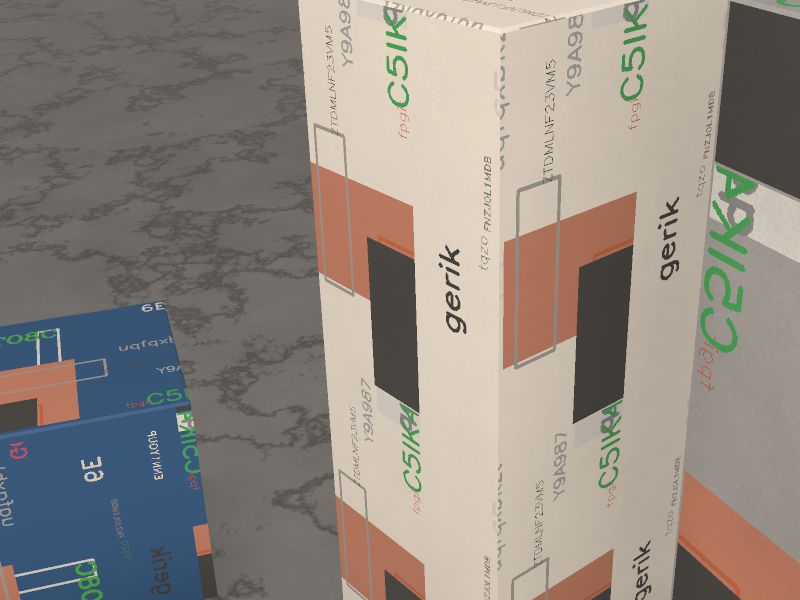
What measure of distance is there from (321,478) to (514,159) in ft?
0.768

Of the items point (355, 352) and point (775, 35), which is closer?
point (775, 35)

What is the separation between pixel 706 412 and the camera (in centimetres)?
24.9

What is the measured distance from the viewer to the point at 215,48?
103.9 centimetres

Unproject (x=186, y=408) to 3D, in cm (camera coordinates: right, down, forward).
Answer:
(-6.5, 3.3, 34.1)

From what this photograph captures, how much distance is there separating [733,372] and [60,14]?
1.097 m

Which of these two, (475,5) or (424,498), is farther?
(424,498)

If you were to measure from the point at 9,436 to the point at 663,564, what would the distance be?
0.193 metres

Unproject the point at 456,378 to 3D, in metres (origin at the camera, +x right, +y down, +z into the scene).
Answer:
(0.013, 0.018, 0.260)

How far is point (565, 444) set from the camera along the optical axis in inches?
10.71

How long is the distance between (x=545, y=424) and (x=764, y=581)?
5.9cm

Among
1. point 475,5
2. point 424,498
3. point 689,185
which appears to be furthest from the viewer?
point 424,498

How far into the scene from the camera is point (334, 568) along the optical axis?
15.20 inches

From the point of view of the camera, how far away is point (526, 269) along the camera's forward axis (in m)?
0.241

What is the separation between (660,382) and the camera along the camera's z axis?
0.289 m

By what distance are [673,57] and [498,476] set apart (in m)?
0.102

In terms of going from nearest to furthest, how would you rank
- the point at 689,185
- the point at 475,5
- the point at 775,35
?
the point at 775,35, the point at 475,5, the point at 689,185

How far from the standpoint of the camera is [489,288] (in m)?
0.240

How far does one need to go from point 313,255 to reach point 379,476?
326 millimetres

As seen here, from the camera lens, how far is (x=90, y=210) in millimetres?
690

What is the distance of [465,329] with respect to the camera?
0.251m

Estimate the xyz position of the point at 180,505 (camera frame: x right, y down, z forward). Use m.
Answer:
(-0.069, 0.065, 0.355)

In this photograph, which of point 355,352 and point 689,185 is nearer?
point 689,185
